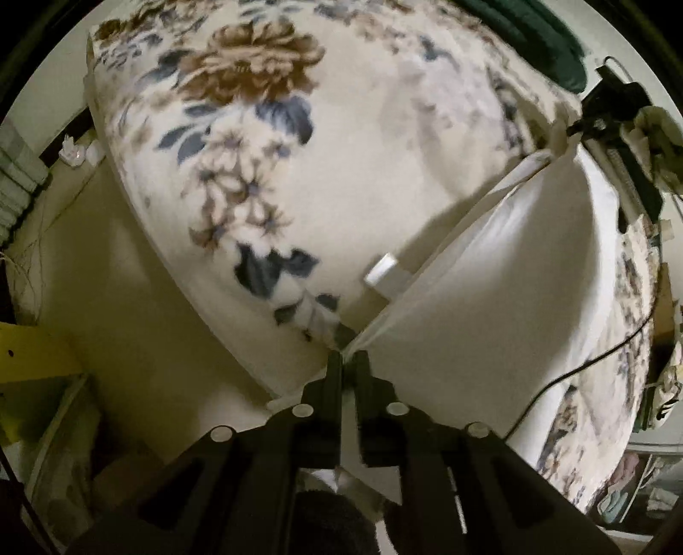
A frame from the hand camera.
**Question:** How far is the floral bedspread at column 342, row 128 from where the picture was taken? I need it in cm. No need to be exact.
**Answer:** 18

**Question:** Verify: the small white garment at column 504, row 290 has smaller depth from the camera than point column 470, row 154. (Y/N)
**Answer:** Y

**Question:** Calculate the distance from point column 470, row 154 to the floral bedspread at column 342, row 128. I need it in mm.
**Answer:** 113

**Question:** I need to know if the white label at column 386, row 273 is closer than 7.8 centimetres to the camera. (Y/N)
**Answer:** N

